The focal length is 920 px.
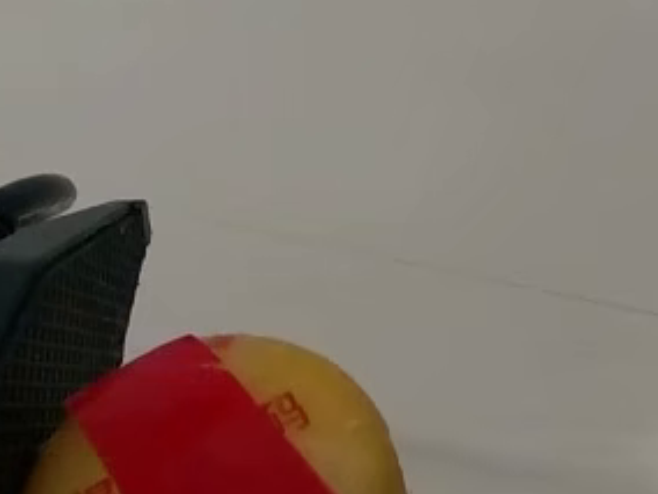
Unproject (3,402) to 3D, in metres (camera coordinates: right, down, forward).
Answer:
(-0.023, 0.011, 0.067)

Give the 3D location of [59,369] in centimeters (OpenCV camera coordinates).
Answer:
(-2.2, 1.0, 7.6)

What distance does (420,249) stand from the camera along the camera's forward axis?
14.37 inches

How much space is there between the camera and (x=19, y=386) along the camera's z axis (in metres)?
0.069

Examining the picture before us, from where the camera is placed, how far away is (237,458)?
0.229 ft

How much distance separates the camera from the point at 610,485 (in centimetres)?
29.5

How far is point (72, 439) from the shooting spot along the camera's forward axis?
0.228 feet

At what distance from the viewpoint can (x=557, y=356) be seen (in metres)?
0.327

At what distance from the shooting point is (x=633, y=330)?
0.331 metres

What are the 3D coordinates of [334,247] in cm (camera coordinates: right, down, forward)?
(0.2, -0.1, 37.0)

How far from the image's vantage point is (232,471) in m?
0.070

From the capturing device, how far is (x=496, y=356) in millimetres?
330
